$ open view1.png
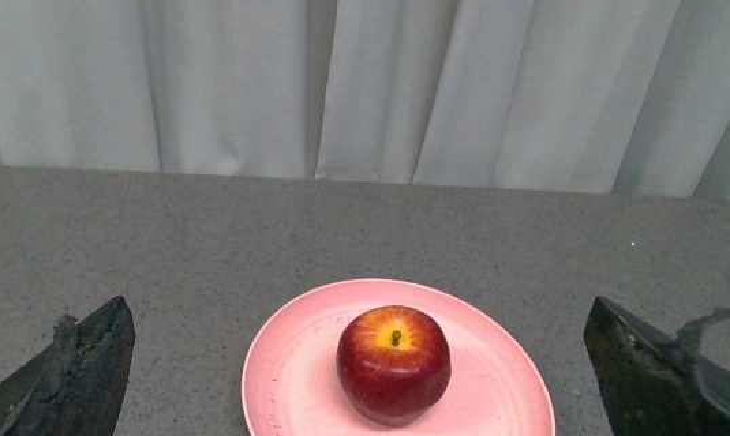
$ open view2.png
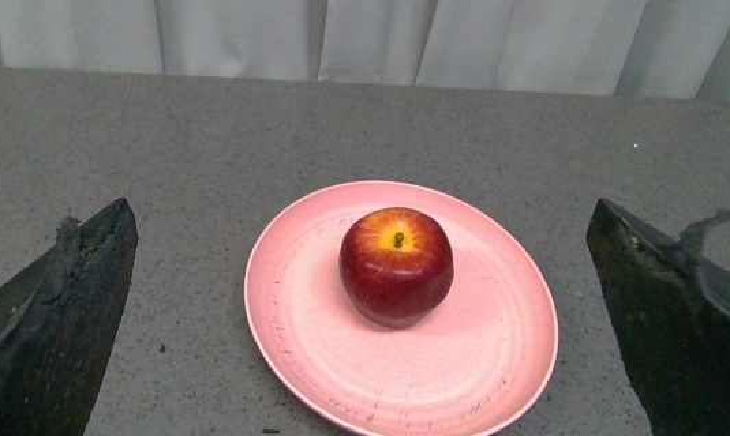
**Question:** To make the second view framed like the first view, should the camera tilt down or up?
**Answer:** up

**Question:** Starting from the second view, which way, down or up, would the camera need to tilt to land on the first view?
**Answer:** up

